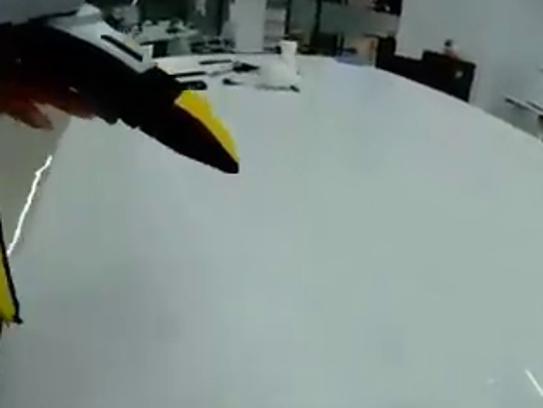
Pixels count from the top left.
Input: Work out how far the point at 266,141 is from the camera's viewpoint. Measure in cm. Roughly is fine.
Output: Estimated at 51 cm.
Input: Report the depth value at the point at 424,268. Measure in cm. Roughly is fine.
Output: It's about 28 cm away.
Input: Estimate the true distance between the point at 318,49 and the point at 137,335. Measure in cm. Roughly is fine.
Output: The distance is about 585 cm.
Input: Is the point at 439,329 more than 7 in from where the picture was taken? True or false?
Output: True.
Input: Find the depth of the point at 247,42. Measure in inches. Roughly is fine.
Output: 212 in from the camera.
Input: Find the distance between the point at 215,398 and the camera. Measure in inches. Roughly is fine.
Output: Close to 7 in.
